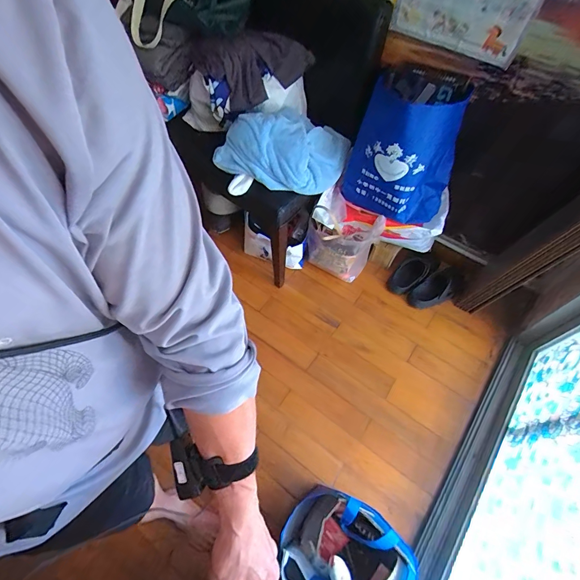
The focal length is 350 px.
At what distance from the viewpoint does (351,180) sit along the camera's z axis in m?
1.208

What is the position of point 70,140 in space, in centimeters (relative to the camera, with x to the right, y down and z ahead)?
(-10.4, -7.1, 16.3)

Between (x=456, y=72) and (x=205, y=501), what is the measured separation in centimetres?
155.5

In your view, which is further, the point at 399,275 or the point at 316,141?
the point at 399,275

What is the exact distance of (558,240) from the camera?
105.6cm

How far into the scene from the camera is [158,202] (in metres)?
0.244

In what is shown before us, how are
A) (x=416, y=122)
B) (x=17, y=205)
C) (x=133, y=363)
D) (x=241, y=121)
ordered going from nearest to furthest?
(x=17, y=205) → (x=133, y=363) → (x=416, y=122) → (x=241, y=121)

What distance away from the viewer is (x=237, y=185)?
115.1 cm

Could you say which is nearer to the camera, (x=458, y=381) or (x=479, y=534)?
(x=479, y=534)

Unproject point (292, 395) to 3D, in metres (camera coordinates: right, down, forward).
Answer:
(0.011, 0.399, 1.312)

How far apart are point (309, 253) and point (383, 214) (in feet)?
1.199

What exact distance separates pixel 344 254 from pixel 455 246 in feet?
1.725

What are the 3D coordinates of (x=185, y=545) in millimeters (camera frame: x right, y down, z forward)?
(-323, 790, 1070)

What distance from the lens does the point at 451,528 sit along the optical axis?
1118mm

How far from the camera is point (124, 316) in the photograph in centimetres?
27.5

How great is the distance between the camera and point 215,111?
3.875 feet

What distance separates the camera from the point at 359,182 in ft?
3.870

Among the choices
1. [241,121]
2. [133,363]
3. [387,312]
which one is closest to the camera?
[133,363]

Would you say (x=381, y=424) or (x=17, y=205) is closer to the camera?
(x=17, y=205)

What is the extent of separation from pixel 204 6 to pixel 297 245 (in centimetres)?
85.7

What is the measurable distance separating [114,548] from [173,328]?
1.159 metres

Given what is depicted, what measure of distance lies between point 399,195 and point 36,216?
106.9 centimetres

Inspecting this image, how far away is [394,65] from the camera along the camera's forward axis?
3.814 feet
